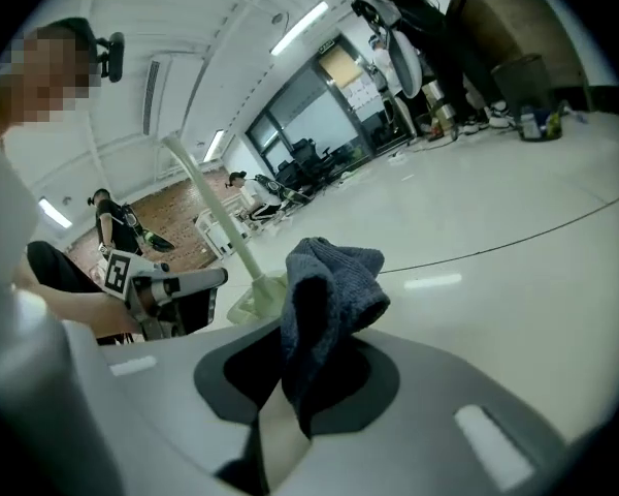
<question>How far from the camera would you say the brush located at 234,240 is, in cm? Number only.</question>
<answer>16.1</answer>
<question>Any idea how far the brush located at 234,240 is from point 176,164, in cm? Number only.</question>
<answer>491.4</answer>
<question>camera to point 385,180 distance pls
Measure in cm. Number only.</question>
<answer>78.3</answer>
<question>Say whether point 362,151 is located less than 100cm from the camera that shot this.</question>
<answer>no</answer>
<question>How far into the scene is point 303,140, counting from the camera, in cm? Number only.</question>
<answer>264.2</answer>
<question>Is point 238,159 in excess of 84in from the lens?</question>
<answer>yes</answer>
